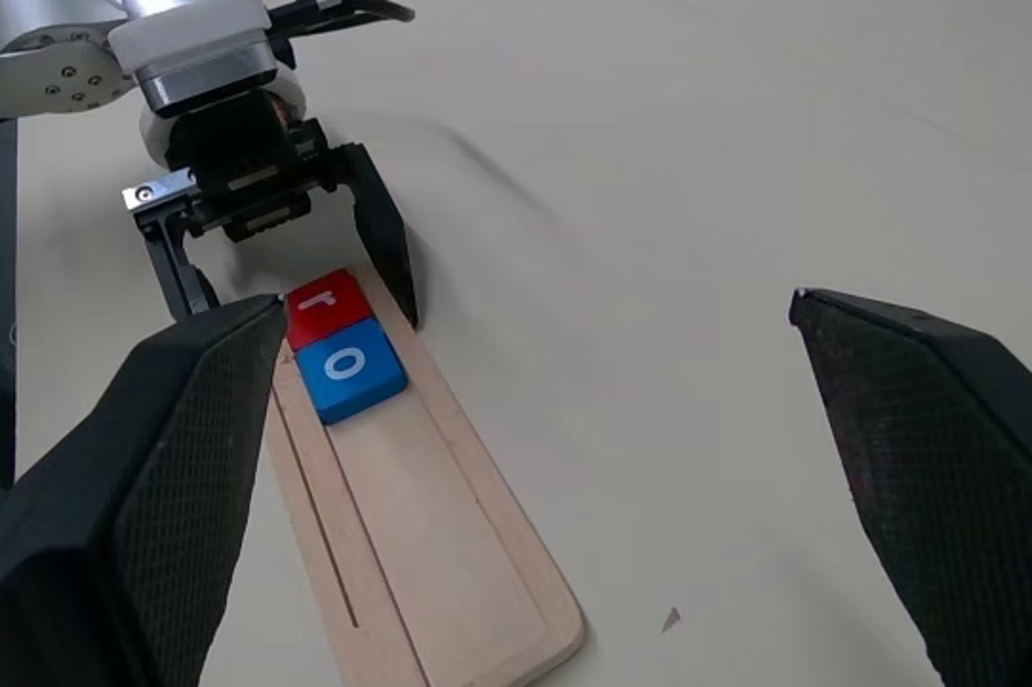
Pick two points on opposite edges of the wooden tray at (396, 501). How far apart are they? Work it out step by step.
Physical size ≈ 6.2 cm
Opposite edges: (305, 556), (485, 449)
Size in the image = √((485 − 305)² + (556 − 449)²) = 209 px
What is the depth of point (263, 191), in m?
0.28
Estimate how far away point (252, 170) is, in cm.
27.0
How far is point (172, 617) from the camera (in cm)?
6.5
